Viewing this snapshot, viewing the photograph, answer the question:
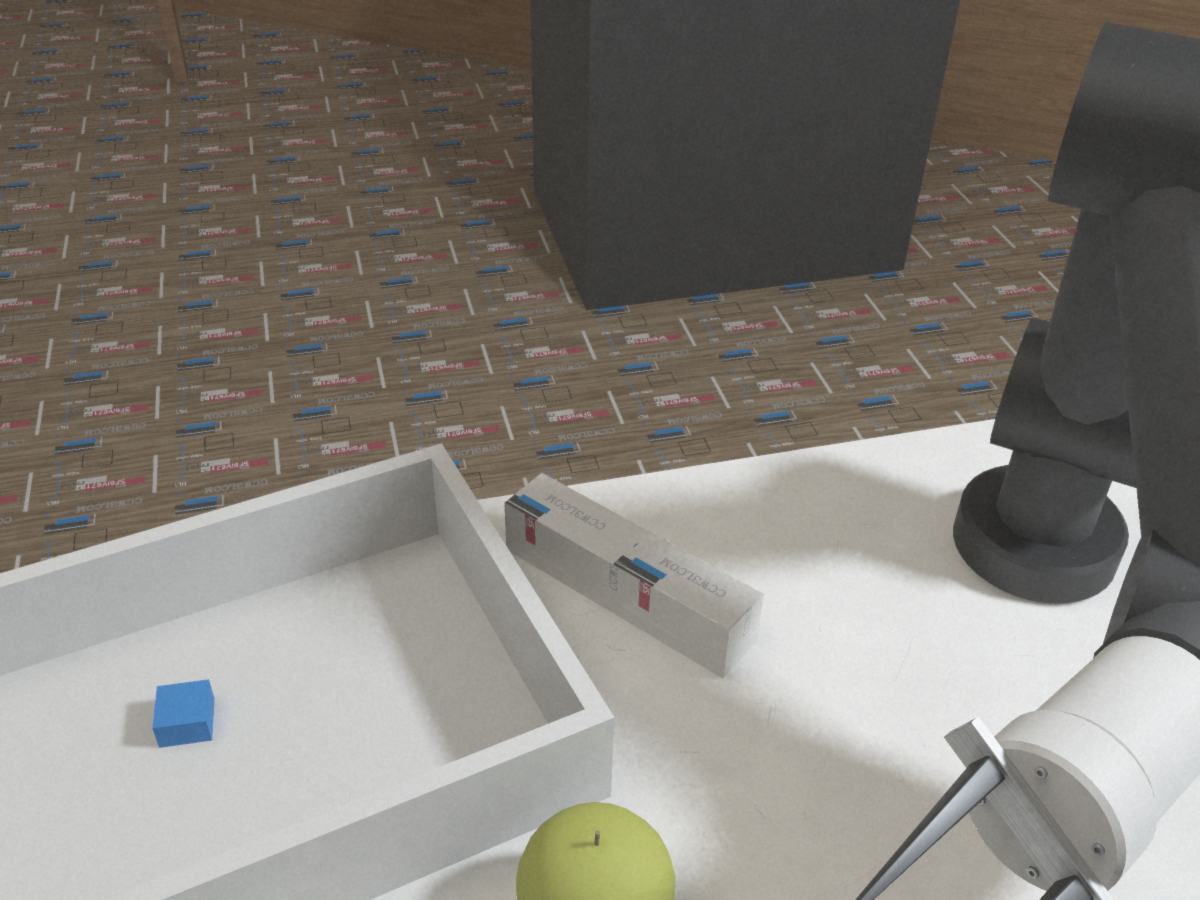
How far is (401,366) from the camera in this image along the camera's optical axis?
258.9 centimetres

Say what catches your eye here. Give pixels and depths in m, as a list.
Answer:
- box [634,573]: 0.786 m

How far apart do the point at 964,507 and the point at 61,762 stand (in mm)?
614

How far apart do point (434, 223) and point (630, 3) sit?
0.913m

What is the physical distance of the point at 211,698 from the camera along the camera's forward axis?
2.448ft

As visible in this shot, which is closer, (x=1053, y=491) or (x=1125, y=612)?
(x=1125, y=612)

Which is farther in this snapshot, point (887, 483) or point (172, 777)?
point (887, 483)

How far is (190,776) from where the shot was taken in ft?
2.341

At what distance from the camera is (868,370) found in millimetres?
2611

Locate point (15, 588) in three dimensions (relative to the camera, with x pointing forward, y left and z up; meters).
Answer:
(0.734, 0.354, -0.084)

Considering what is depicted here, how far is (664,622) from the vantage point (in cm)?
78.9

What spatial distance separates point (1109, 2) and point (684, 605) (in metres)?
2.919

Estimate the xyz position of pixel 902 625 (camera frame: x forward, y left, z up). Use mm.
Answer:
(819, -205, -119)

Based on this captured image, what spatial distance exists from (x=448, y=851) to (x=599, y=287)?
84.60 inches

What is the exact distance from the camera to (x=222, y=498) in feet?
7.420

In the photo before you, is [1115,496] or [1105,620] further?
[1115,496]

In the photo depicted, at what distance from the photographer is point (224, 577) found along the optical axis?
805mm

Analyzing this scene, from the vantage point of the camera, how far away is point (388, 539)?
2.801 ft
